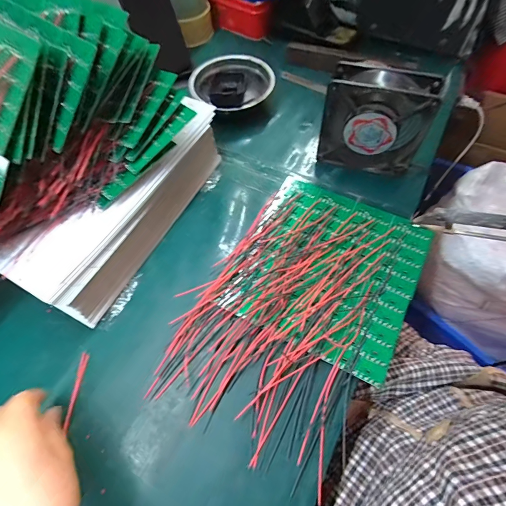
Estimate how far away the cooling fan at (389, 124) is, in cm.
40.1
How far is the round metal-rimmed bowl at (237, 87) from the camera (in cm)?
50.4
